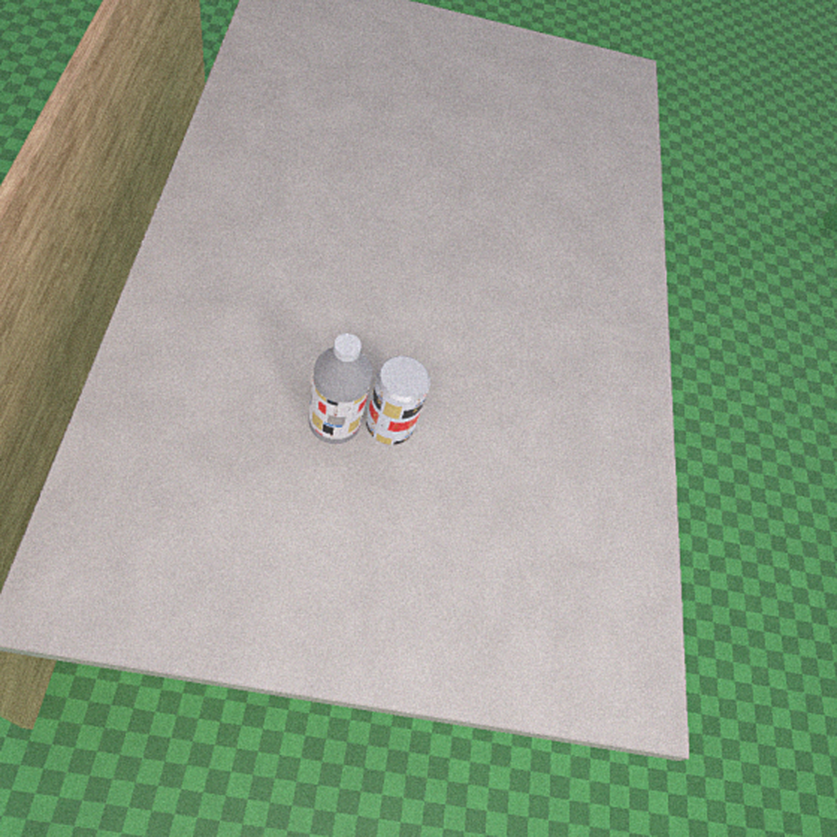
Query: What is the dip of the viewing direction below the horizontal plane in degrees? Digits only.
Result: 59
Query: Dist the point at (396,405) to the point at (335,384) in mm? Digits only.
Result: 82
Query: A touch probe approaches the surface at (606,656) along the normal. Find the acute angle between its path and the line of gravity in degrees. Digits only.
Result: 0
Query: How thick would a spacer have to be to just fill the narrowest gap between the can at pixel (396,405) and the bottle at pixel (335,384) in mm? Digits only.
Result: 6
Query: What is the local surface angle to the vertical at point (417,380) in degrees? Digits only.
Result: 89
